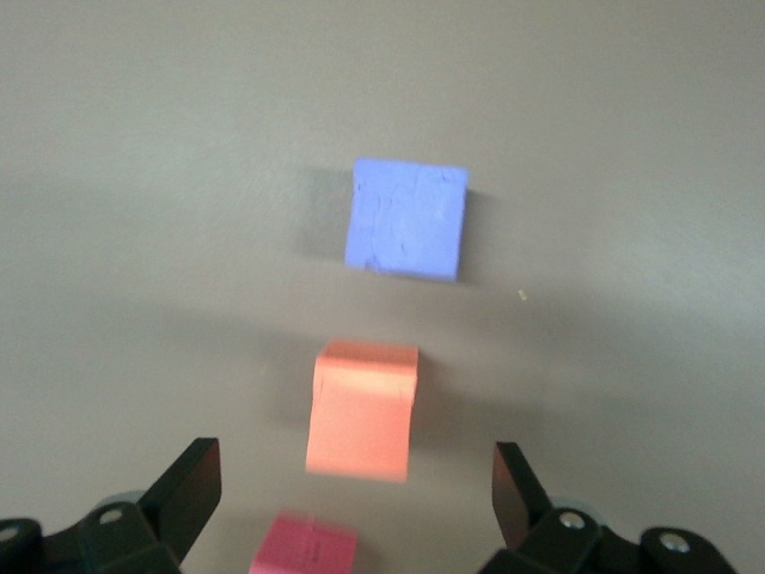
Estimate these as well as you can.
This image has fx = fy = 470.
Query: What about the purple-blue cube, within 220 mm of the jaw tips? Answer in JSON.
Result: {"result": true}
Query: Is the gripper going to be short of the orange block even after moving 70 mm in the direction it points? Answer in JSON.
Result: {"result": true}
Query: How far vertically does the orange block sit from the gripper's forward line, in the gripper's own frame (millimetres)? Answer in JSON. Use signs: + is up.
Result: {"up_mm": 4}
